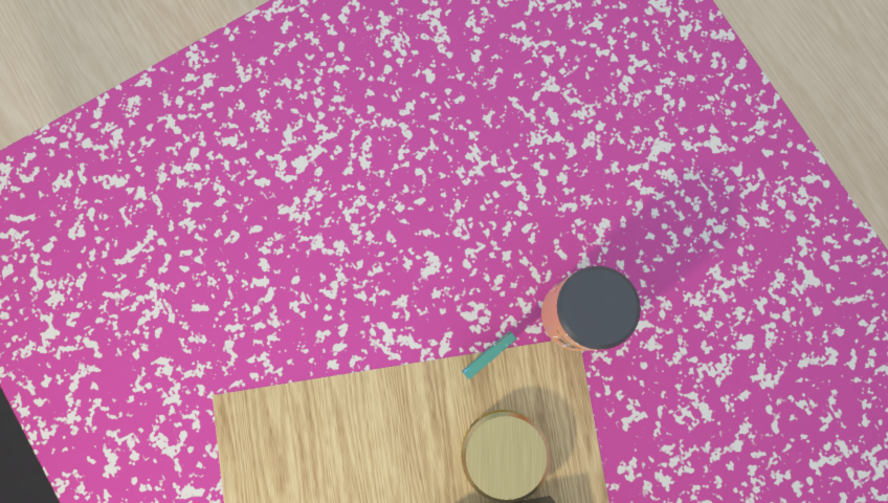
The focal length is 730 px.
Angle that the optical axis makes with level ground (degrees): 82
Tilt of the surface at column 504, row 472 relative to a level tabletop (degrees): 0
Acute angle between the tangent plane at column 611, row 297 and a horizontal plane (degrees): 0
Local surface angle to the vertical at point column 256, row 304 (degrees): 90
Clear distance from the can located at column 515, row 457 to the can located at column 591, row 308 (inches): 3.1
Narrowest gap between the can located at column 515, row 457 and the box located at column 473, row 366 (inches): 1.5
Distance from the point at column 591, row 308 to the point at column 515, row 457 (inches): 6.6
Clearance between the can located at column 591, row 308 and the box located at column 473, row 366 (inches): 1.3
